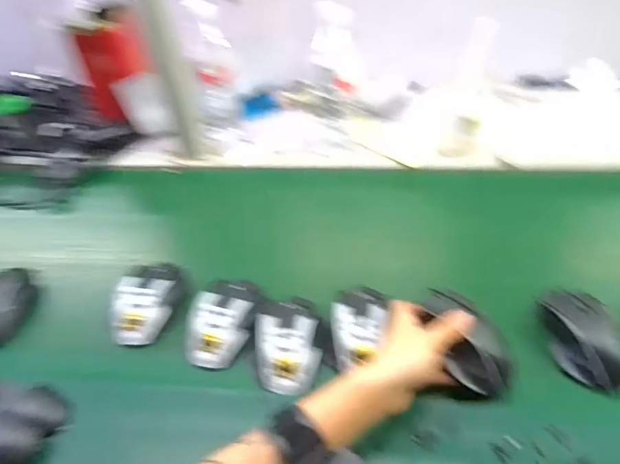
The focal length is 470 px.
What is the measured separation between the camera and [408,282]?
3.219ft

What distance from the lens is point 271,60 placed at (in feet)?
3.276

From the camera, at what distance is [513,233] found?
2.777 feet

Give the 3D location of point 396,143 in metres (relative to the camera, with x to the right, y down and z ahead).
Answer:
(0.141, -0.146, 0.771)

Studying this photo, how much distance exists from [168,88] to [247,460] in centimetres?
55.6

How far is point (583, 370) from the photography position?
0.469 m

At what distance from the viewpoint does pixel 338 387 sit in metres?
0.396

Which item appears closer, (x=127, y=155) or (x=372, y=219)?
(x=127, y=155)

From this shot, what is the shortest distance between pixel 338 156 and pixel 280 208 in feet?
0.834

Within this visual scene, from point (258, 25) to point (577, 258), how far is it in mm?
734

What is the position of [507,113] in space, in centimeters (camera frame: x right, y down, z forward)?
(35.7, -21.4, 84.9)

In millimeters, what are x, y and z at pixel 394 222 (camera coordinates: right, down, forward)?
(174, -19, 971)

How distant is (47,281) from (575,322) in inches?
24.54

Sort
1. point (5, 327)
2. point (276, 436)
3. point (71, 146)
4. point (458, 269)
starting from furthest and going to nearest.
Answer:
point (458, 269), point (71, 146), point (5, 327), point (276, 436)

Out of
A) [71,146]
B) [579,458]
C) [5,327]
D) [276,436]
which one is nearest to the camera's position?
[276,436]

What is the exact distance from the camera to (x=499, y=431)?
43.8 centimetres

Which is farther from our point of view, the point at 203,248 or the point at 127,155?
the point at 203,248

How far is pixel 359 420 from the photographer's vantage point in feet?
1.273

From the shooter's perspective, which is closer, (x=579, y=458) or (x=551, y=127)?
(x=579, y=458)

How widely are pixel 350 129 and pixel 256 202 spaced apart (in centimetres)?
27.5

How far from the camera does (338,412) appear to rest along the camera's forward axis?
1.247 feet

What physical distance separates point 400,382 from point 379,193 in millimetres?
594

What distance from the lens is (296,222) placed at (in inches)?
39.35
